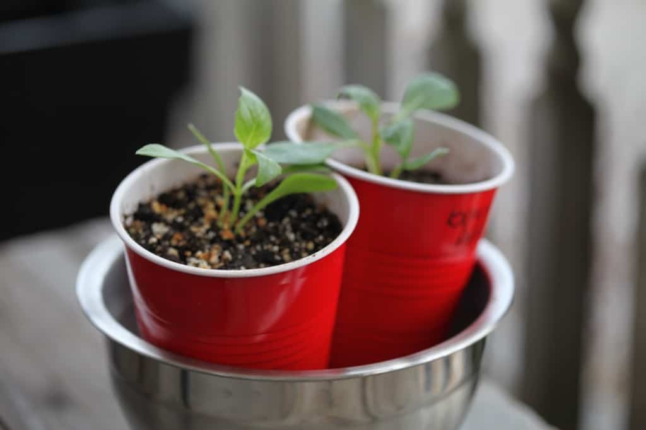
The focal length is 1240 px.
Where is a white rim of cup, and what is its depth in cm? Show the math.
Pixel: (220, 272)
Edges: (110, 214), (350, 233)
Apparent size = sqrt((350 - 110)**2 + (233 - 214)**2) = 241 px
Real size ~ 9.4 cm
Depth = focal length * real size / apparent size = 1240 * 9.4 / 241 = 48.4 cm
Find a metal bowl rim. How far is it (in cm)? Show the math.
Pixel: (151, 351)
Edges: (86, 316), (493, 328)
Apparent size = sqrt((493 - 86)**2 + (328 - 316)**2) = 407 px
Real size ~ 16.9 cm
Depth = focal length * real size / apparent size = 1240 * 16.9 / 407 = 51.5 cm
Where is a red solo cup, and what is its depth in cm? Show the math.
Pixel: (409, 233)
Edges: (381, 359), (436, 113)
Apparent size = sqrt((436 - 381)**2 + (359 - 113)**2) = 252 px
Real size ~ 10.9 cm
Depth = focal length * real size / apparent size = 1240 * 10.9 / 252 = 53.6 cm
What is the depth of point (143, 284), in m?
0.479
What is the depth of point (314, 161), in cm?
50.8
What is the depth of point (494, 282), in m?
0.555
